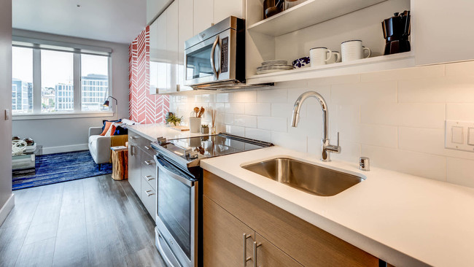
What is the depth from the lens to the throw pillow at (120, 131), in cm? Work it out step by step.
Edge pixels: (114, 132), (127, 131)
Real size across the view ≈ 26.4 cm
Size in pixels = sqrt((127 - 114)^2 + (132 - 131)^2) = 13 px
Focal length ≈ 220 px
Distance from the camera = focal length * real size / size in pixels = 220 * 26.4 / 13 = 446.8 cm
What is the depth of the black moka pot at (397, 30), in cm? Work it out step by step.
Edge pixels: (396, 12), (396, 53)
Real size across the view ≈ 15.3 cm
Size in pixels = 53 - 12 = 41 px
Distance from the camera = focal length * real size / size in pixels = 220 * 15.3 / 41 = 82.1 cm
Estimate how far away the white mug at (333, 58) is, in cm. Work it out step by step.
Edge pixels: (326, 60), (340, 60)
Real size across the view ≈ 7.1 cm
Size in pixels = 340 - 326 = 14 px
Distance from the camera = focal length * real size / size in pixels = 220 * 7.1 / 14 = 111.6 cm
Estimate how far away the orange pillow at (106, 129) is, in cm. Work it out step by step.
Edge pixels: (109, 121), (103, 135)
Real size across the view ≈ 34.7 cm
Size in pixels = sqrt((109 - 103)^2 + (135 - 121)^2) = 15 px
Distance from the camera = focal length * real size / size in pixels = 220 * 34.7 / 15 = 508.9 cm
